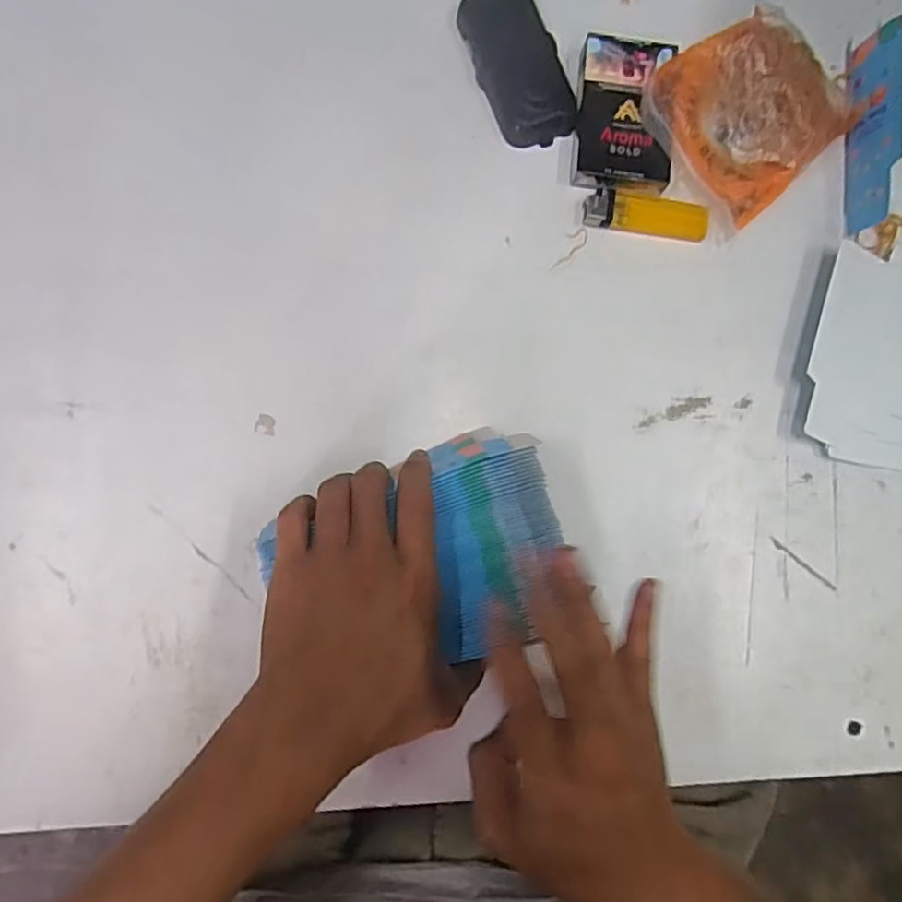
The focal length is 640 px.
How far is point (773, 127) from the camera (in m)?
0.407
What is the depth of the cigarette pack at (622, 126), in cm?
42.2
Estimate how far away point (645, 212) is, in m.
0.421
